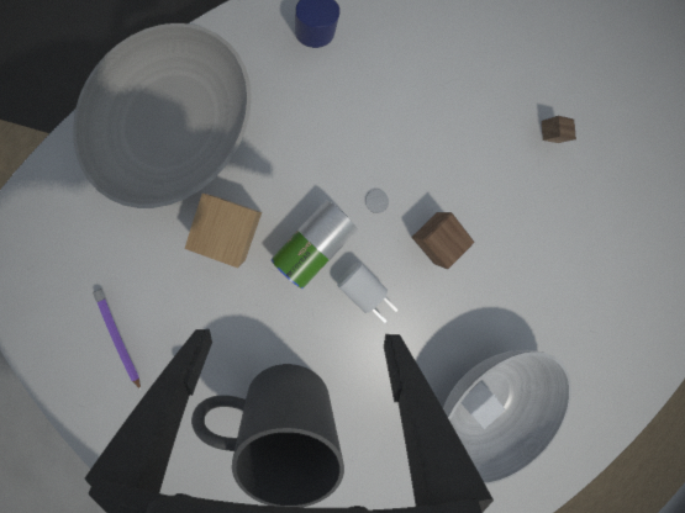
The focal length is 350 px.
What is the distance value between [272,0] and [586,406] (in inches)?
22.41

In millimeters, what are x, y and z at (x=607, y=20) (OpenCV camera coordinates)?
(346, -311, 292)

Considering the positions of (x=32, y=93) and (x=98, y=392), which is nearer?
(x=98, y=392)

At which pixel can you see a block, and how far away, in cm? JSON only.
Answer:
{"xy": [443, 239], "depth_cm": 25.9}

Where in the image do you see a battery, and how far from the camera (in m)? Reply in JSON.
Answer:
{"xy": [314, 244], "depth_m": 0.245}

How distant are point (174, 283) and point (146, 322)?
4.6 cm

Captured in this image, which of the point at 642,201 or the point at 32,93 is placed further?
the point at 32,93

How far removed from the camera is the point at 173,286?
0.27 meters

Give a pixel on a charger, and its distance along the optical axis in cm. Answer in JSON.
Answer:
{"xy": [363, 289], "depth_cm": 26.6}

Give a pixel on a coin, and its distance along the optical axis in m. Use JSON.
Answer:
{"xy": [377, 201], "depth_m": 0.278}

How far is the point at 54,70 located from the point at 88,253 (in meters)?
0.48

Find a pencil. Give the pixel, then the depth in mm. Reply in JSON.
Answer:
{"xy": [116, 337], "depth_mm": 255}

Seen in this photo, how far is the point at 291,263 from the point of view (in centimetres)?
24.5

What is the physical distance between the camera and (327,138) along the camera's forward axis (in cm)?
26.9

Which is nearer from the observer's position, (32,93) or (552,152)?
(552,152)

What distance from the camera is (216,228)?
227mm

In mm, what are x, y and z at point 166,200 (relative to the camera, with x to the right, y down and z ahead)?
(-125, -41, 226)

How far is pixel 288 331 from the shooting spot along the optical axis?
0.28 m

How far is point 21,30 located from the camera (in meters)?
0.28

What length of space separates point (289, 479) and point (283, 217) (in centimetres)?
20.5

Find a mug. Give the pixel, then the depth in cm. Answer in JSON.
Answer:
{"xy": [282, 455], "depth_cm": 25.7}

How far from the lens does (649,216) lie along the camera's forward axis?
330 mm

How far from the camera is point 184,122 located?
0.812ft
